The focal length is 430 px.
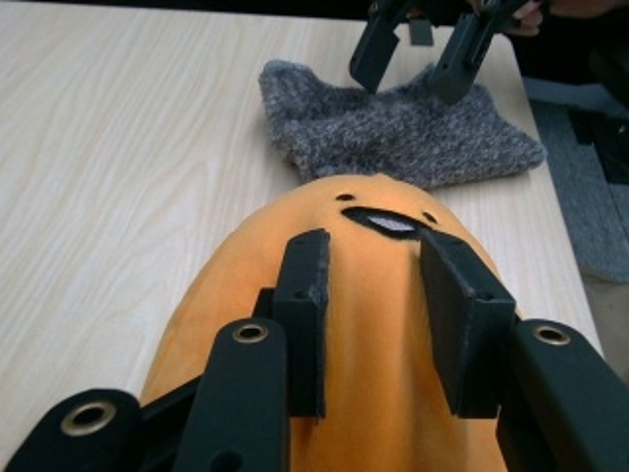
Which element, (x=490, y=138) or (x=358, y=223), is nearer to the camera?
(x=358, y=223)

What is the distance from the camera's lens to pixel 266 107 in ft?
0.927

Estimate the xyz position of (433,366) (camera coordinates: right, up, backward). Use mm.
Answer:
(26, -29, -92)

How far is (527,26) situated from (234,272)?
0.275 meters

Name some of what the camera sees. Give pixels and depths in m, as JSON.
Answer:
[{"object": "toy", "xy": [352, 325], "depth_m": 0.096}]

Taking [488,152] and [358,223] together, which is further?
[488,152]

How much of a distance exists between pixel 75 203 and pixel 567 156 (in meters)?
1.343

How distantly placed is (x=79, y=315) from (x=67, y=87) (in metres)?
0.220

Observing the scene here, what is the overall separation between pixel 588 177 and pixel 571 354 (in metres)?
1.363

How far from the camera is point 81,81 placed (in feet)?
1.178

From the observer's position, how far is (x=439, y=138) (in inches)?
10.30

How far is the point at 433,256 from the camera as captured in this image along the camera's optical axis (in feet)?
0.316

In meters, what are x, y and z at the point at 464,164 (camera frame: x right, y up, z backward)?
(0.095, 0.045, -0.264)

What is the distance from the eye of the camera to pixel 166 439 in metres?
0.066

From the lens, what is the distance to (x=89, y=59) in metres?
0.378

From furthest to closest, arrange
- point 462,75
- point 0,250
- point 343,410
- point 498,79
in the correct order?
point 498,79
point 0,250
point 462,75
point 343,410

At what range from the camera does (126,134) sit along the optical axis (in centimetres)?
31.6

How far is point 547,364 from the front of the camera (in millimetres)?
62
